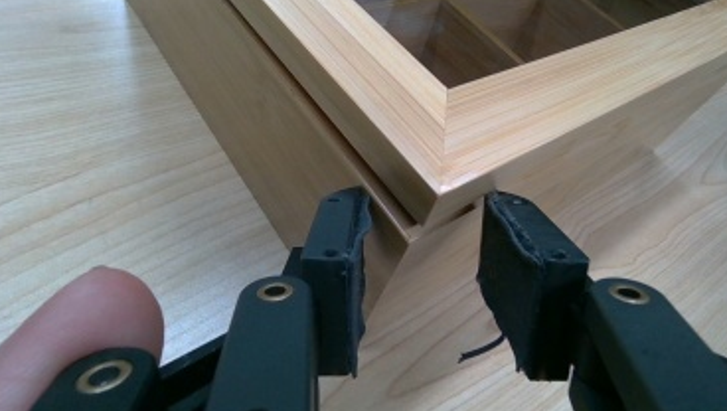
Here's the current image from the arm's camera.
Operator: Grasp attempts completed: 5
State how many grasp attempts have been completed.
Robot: 5 grasp attempts
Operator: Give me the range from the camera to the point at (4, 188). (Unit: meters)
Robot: approximately 0.16 meters
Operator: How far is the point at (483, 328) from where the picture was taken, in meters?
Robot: approximately 0.17 meters
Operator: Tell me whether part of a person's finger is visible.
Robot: Yes, at the lower left.
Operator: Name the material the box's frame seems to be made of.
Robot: Wood, or something wood-like
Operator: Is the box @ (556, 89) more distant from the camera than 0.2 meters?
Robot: no
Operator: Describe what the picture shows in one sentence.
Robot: A black two-jawed gripper is positioned at the corner of a box with a framed, see-through lid, with a fingertip visible at the lower left.
